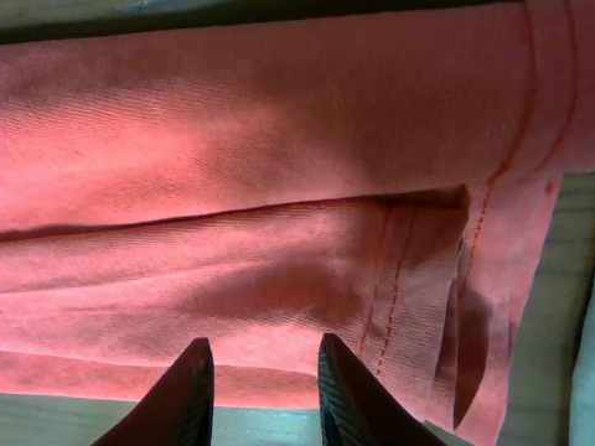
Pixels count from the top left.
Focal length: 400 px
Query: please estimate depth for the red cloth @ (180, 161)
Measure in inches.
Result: The red cloth @ (180, 161) lies at roughly 3.9 in from the camera.
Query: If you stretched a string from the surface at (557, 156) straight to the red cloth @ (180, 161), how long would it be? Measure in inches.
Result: distance from the surface at (557, 156) to the red cloth @ (180, 161) is roughly 3.2 in
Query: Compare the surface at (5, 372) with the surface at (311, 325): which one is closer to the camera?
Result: Of the surface at (5, 372) and the surface at (311, 325), the one in front from the camera's view is the surface at (311, 325).
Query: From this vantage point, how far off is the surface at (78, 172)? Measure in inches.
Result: The z-distance from the camera to the surface at (78, 172) is 4.0 in.
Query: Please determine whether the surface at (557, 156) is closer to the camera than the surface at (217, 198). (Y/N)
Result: Y
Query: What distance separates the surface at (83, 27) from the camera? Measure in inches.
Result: The camera depth at the surface at (83, 27) is 3.8 in.
